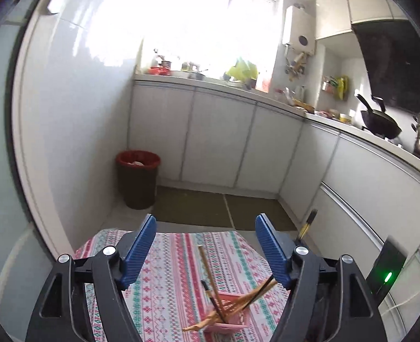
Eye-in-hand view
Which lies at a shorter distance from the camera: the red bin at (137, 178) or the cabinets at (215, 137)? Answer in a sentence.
Between the red bin at (137, 178) and the cabinets at (215, 137), the one that comes first in depth is the red bin.

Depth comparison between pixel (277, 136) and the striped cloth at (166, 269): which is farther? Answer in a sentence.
In terms of distance to the camera, between pixel (277, 136) and the striped cloth at (166, 269) the larger belongs to pixel (277, 136).

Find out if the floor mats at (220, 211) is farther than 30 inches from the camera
yes

